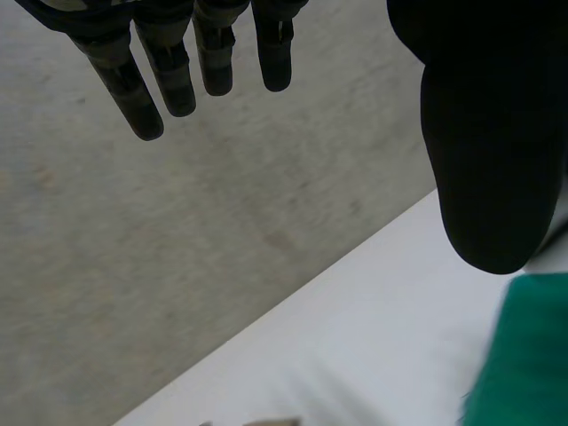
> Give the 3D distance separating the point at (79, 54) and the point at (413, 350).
664 millimeters
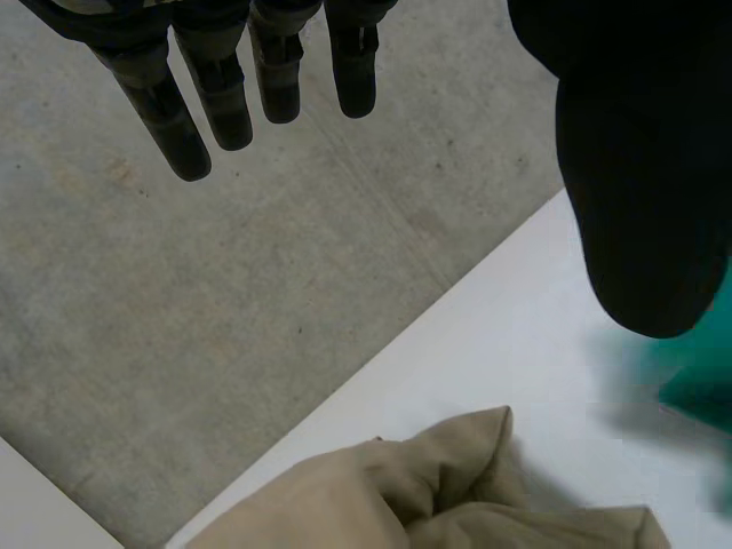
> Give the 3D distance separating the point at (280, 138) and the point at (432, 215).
242 millimeters
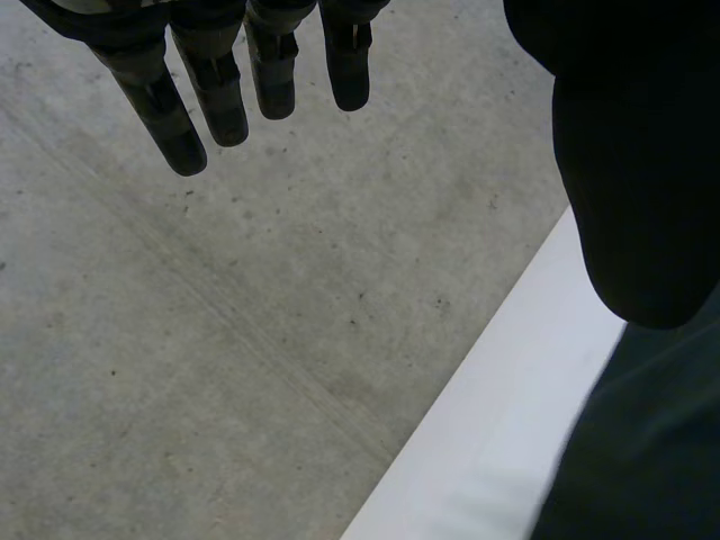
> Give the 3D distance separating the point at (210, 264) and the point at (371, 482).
335 millimeters
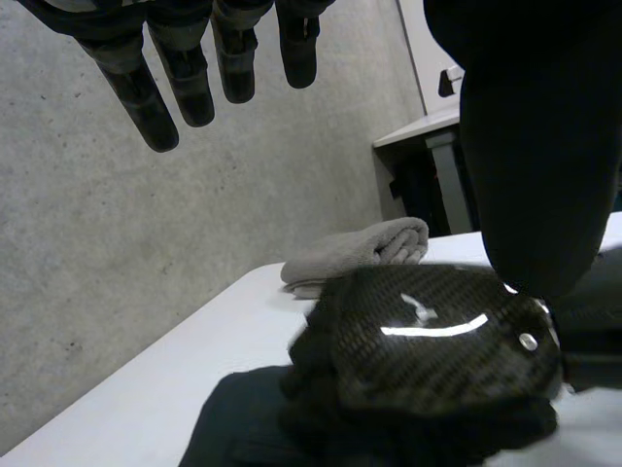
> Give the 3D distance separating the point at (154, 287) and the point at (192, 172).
265 millimeters
